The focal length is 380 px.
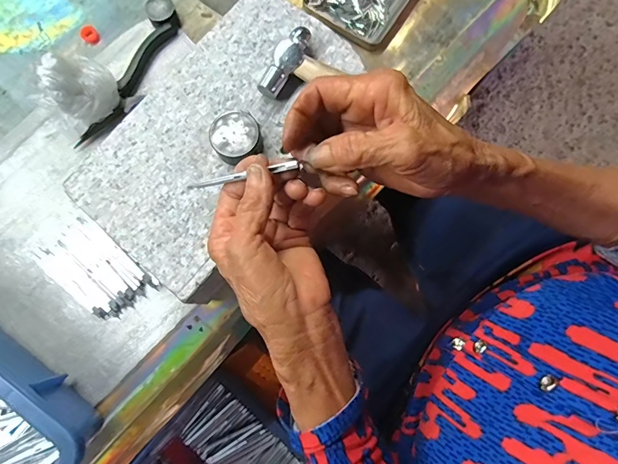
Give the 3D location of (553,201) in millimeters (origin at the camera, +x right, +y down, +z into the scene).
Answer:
(169, -21, 266)

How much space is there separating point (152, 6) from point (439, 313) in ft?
1.483

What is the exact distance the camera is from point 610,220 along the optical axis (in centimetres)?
27.7

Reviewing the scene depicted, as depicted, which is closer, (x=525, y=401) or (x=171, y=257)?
(x=525, y=401)

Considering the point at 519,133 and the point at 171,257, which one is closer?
the point at 171,257

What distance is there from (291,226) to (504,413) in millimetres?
188

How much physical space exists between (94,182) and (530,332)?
0.352 m

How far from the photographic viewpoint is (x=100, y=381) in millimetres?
357

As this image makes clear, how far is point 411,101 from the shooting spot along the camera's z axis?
0.701 ft

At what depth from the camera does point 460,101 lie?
0.424m

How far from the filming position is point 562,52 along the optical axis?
3.236ft

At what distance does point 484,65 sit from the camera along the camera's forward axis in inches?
16.67

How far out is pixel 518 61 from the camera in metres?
0.986

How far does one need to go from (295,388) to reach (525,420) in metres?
0.144

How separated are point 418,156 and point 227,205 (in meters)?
0.126

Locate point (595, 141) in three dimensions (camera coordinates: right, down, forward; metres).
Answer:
(0.698, -0.221, 0.938)

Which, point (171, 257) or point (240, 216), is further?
point (171, 257)

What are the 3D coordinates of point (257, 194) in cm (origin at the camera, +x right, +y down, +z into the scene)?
(-3.1, -2.3, 23.2)

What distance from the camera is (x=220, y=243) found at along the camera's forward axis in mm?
246

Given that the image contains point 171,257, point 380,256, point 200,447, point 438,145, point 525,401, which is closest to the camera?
point 438,145

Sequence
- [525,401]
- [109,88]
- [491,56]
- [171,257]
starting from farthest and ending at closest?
[491,56] → [109,88] → [171,257] → [525,401]

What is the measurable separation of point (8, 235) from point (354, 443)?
0.379m

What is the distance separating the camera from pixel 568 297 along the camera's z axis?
0.915ft
